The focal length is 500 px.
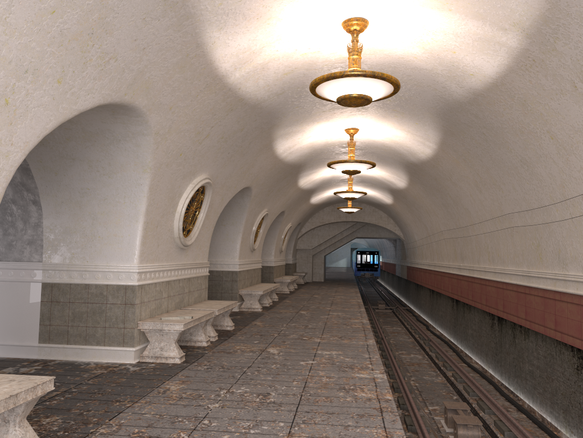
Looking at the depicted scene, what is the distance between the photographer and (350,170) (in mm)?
10210

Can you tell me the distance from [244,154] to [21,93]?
218 inches

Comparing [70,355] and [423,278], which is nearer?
[70,355]

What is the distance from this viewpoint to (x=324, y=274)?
28408 mm

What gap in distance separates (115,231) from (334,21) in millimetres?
3714

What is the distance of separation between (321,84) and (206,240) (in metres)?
4.81

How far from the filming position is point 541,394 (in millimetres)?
7846

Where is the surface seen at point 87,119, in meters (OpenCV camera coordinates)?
(-2.21, -1.08, 5.49)

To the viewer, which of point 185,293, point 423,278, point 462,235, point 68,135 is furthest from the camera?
point 423,278

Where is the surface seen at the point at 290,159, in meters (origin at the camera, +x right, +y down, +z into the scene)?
(-0.02, -1.38, 11.69)

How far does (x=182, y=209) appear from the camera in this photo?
757 cm

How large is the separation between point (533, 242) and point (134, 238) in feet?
19.5

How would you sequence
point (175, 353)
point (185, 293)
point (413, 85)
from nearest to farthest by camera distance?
1. point (175, 353)
2. point (413, 85)
3. point (185, 293)

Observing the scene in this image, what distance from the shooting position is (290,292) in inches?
730

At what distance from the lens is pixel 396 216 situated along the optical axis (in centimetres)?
2227

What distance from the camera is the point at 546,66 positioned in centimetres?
505

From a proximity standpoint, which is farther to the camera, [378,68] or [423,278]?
[423,278]

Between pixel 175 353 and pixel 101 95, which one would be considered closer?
pixel 101 95

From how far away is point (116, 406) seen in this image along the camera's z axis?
14.9 ft

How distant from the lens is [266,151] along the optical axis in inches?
389

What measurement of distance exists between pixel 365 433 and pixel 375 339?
1117cm

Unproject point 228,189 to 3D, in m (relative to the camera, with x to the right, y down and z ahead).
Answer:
(-1.20, -0.57, 9.65)

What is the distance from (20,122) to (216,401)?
9.69ft
